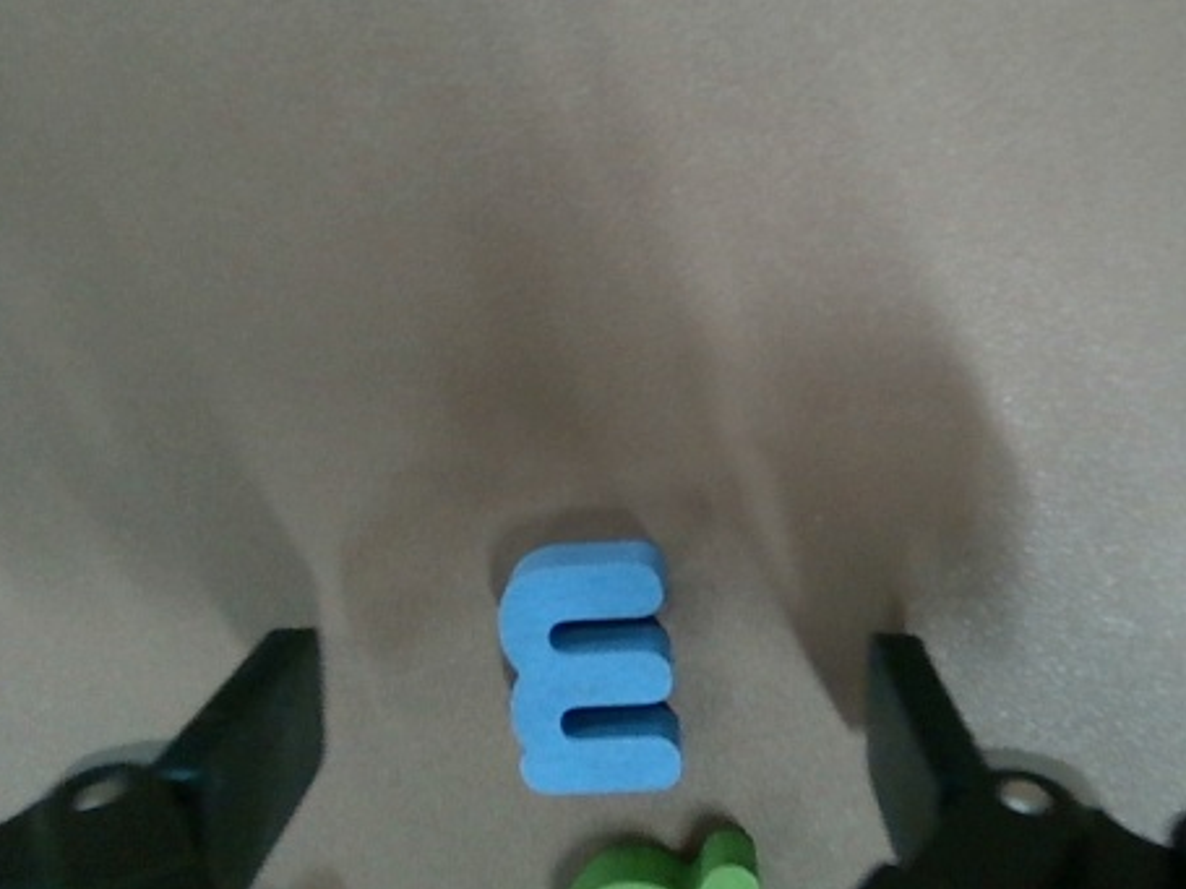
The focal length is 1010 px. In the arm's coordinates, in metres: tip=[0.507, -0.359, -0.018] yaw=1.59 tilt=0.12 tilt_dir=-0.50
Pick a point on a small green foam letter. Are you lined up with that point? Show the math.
Small green foam letter: pixel (665, 885)
Going straight down, the gripper lands at: (594, 698)
Error right in the image ≈ 0.013 m
Error up in the image ≈ -0.021 m
Image right, in the arm's axes = (cos(yaw), sin(yaw)) = (cos(1.59), sin(1.59)) = (-0.019, 1.000)
Image up, in the arm's axes = (-sin(yaw), cos(yaw)) = (-1.000, -0.019)
Move = error right × image right + error up × image up = 0.013 × (-0.019, 1.000) + (-0.021) × (-1.000, -0.019) = (0.021, 0.013) m
Target = tip + move = (0.507, -0.359) + (0.021, 0.013) = (0.528, -0.346) m
Distance to move = √(0.021² + 0.013²) = 0.025 m
Lined up (within 0.02 m)? 0.025 ≥ 0.02, so no
